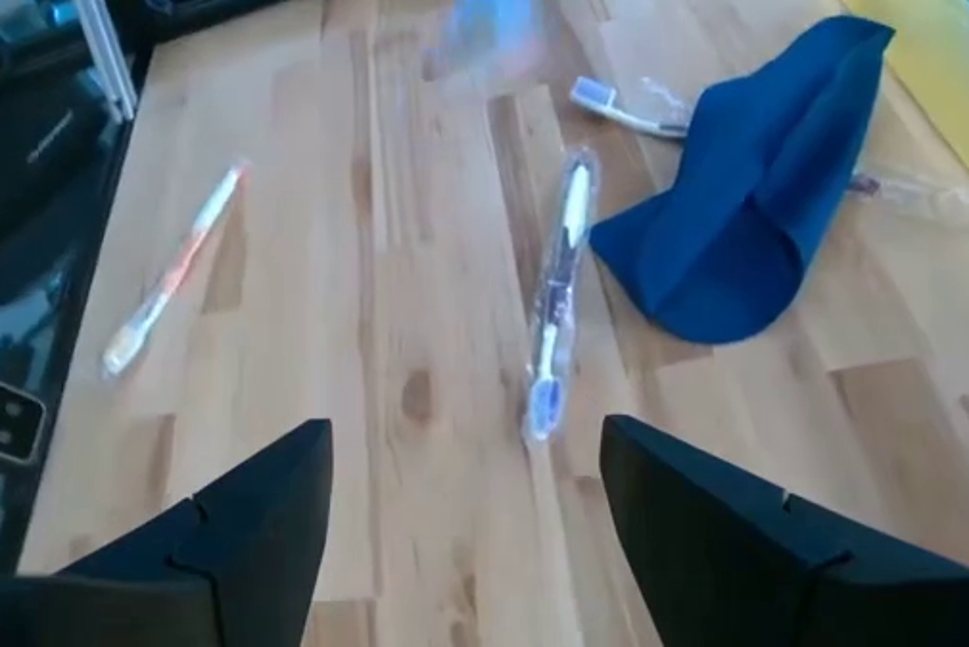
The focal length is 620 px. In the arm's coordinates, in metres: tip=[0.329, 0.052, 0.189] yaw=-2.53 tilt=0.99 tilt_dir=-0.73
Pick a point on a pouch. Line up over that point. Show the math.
Pouch: pixel (753, 179)
Going straight down, the gripper lands at: (598, 619)
Gap right in the picture ≈ 0.113 m
Gap up in the picture ≈ 0.198 m
Picture right, in the arm's axes = (cos(yaw), sin(yaw)) = (cos(-2.53), sin(-2.53)) = (-0.819, -0.574)
Picture up, in the arm's axes = (-sin(yaw), cos(yaw)) = (0.574, -0.819)
Move = gap right × picture right + gap up × picture up = 0.113 × (-0.819, -0.574) + 0.198 × (0.574, -0.819) = (0.021, -0.227) m
New position = tip + move = (0.329, 0.052) + (0.021, -0.227) = (0.350, -0.175) m
Distance to move = √(0.021² + (-0.227)²) = 0.228 m
Lined up before the move (within 0.02 m)? 0.228 ≥ 0.02, so no
